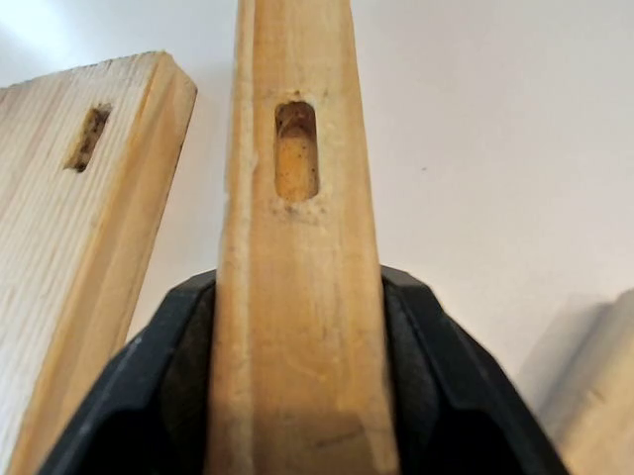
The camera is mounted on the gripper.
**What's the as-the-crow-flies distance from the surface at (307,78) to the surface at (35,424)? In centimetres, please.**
Roughly 13.5 cm.

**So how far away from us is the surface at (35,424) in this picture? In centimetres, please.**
Somewhere near 8.7 cm.

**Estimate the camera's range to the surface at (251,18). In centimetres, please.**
Maybe 10.8 cm.

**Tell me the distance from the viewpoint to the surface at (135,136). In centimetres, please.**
I'd say 12.3 cm.

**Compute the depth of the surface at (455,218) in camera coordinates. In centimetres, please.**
10.2 cm from the camera.

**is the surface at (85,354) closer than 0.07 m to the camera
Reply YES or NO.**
NO

